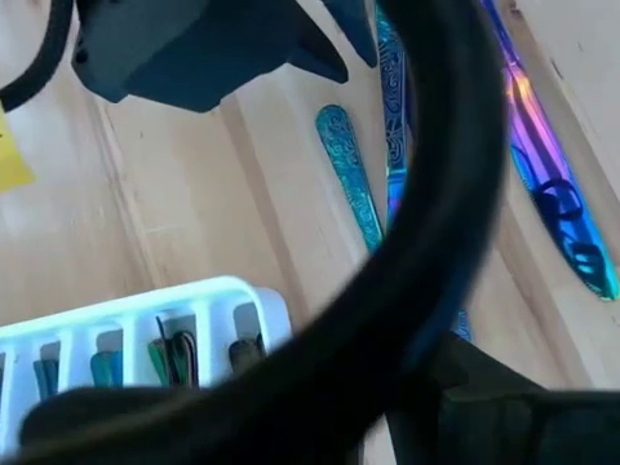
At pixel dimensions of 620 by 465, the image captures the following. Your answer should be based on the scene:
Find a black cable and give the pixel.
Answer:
(424, 206)

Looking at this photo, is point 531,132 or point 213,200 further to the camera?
point 213,200

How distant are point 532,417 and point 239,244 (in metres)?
0.239

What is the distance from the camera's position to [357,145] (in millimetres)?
237

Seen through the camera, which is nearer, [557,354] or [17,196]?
[557,354]

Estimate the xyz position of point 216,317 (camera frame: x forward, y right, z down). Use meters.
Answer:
(0.257, -0.056, 0.051)

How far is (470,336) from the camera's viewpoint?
211mm

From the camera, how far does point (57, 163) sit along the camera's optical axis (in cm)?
33.0

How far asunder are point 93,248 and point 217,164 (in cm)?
12.0

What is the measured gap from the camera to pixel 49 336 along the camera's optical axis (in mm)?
313

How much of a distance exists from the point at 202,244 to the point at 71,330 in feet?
0.376

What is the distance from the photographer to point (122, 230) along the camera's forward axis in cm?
30.4

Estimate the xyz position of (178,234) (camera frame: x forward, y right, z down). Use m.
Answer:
(0.285, -0.087, 0.001)

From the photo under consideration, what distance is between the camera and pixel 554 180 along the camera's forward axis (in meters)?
0.194

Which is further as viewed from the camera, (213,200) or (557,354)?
(213,200)

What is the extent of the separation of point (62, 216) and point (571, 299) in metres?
0.342

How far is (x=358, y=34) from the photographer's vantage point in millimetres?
190

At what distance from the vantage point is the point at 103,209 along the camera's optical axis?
1.019 feet
